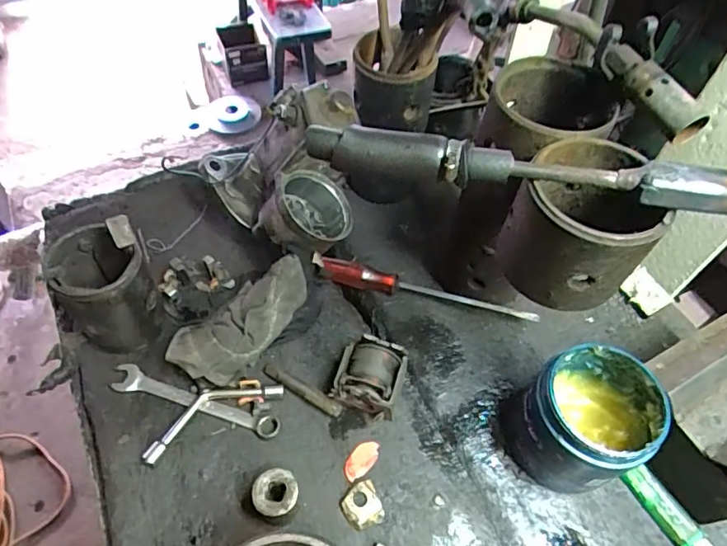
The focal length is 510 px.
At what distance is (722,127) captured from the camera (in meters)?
0.545

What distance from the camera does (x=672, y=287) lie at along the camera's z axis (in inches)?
26.47

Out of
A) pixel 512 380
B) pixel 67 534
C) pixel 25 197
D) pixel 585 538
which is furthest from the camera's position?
pixel 25 197

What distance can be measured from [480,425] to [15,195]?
2.244m

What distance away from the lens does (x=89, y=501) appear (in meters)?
1.175

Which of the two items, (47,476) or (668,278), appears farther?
(47,476)

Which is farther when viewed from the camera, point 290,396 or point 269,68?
point 269,68

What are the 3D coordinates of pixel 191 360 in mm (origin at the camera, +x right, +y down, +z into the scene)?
(-155, 79, 457)

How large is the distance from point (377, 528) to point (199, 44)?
2509 mm

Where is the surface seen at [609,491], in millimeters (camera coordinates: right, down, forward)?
(208, 184, 427)

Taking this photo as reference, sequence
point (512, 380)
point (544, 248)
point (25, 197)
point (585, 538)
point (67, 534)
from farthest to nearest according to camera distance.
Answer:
1. point (25, 197)
2. point (67, 534)
3. point (512, 380)
4. point (585, 538)
5. point (544, 248)

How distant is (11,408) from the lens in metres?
1.290

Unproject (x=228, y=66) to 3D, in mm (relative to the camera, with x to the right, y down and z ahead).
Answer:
(-678, -1038, 2546)

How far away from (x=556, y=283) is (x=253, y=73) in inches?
97.20

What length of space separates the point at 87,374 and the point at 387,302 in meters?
0.299

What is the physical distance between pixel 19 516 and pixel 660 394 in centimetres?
134.8

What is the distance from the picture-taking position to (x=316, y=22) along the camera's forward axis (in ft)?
6.220

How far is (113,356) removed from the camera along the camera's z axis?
19.58 inches

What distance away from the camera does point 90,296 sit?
0.407 m

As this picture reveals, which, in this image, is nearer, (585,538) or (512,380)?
(585,538)

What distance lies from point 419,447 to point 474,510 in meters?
0.066

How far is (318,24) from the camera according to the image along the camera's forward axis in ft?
6.209

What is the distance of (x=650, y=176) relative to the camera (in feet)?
0.944
